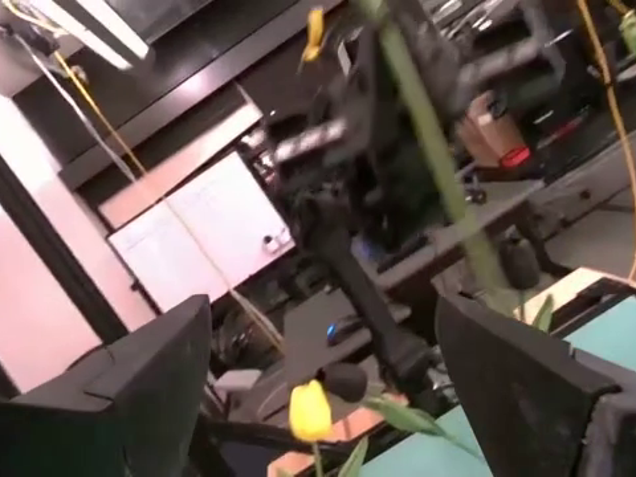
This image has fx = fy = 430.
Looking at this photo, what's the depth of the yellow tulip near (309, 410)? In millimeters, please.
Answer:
Approx. 369 millimeters.
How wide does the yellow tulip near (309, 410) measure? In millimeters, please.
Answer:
Approx. 36 millimeters.
